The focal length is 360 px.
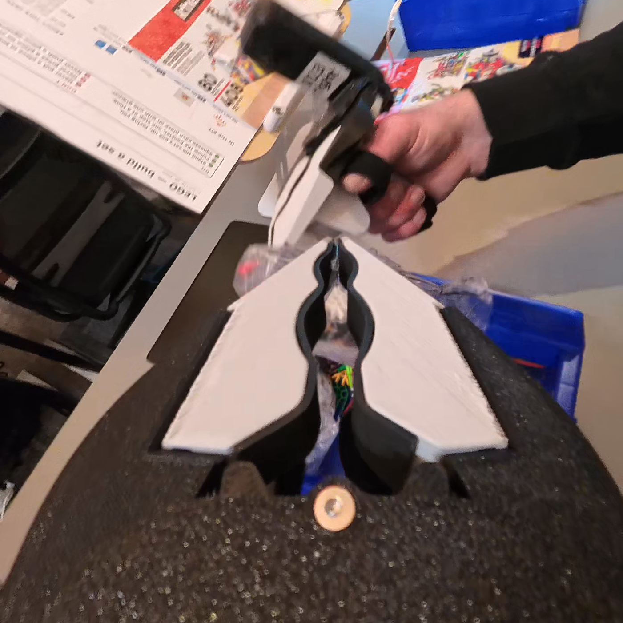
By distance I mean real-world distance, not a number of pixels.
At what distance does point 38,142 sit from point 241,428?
1.257m

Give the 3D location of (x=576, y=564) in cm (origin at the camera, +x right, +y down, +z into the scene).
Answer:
(3.4, 3.2, 4.6)

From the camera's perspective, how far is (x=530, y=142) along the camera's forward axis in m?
0.263

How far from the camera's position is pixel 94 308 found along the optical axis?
1.349 meters

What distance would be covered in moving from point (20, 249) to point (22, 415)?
1.102 m

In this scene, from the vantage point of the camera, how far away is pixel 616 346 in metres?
0.325

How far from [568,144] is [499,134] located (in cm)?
5.8

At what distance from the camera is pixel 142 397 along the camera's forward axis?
7.7 cm

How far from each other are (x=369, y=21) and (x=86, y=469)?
0.967m

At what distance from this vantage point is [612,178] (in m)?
0.392

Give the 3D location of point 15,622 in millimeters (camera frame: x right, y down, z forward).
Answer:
(-36, 37, 51)

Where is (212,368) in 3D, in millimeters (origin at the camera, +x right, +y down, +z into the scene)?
(-21, 12, 82)

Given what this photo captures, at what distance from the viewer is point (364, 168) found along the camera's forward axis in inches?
8.97

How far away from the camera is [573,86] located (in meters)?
0.243

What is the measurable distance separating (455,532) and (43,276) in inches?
57.73

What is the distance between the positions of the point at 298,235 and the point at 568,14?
1.989 ft

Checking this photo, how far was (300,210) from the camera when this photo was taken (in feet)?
0.728

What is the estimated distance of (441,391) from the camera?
7.3 centimetres
